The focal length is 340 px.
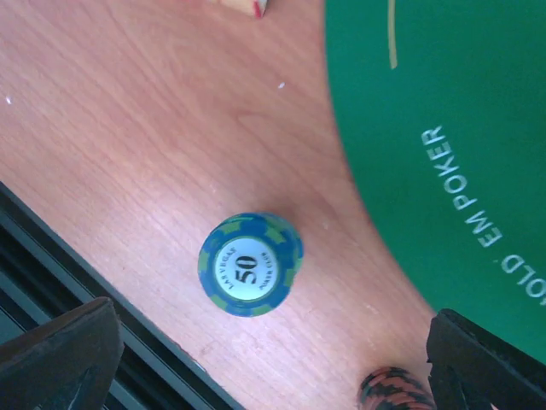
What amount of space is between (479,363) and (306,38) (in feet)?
0.568

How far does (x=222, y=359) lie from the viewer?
0.643 feet

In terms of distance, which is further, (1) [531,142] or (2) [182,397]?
(2) [182,397]

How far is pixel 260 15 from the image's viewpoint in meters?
0.183

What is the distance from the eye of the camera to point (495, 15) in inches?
6.90

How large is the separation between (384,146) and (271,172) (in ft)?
0.209

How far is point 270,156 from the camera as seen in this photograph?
19.0cm

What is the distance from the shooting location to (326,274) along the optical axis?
190mm

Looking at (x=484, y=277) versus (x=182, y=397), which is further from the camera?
(x=182, y=397)

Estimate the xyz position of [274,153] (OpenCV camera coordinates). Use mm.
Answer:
(0, -29, 189)

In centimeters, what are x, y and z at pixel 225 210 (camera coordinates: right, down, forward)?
(-2.8, 0.4, 19.3)

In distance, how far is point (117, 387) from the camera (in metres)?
0.203

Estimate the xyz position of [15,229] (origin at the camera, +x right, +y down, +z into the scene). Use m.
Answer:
(-0.173, 0.017, 0.222)

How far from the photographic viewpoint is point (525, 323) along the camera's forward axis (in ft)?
0.591

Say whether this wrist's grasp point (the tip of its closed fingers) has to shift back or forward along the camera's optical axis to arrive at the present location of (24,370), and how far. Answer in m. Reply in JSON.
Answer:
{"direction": "back", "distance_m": 0.035}

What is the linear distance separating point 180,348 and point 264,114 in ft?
0.478

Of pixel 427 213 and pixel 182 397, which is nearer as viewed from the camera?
pixel 427 213

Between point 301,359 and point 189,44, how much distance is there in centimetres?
19.2

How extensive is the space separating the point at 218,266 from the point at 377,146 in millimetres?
108

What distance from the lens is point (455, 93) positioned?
0.586 feet

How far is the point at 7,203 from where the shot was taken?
224mm

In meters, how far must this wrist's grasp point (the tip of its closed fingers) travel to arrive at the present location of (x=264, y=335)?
0.107

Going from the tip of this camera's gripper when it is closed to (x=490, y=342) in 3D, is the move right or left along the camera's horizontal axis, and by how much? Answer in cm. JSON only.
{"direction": "right", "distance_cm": 4.5}

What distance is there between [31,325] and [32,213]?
0.072 metres

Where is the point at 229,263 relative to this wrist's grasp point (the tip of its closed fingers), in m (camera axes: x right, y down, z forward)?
(-0.019, -0.010, 0.042)
